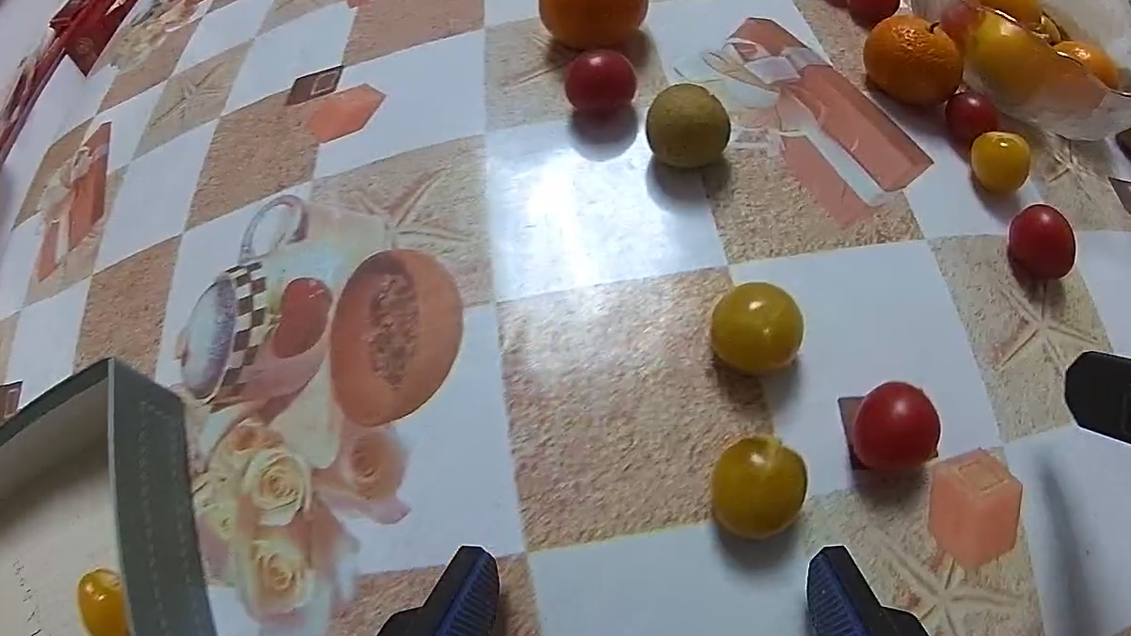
Pushing the yellow cherry tomato located at (753, 325) rightward: does that bring it nearer the image centre?
=> No.
Taking x to grow rightward, would the offset dx = x_object - x_centre for the red cherry tomato located at (894, 430) be negative or positive?
=> Positive.
If the image is covered over from the top downward, is the yellow cherry tomato located at (753, 325) hidden before the red cherry tomato located at (894, 430)?
=> Yes.
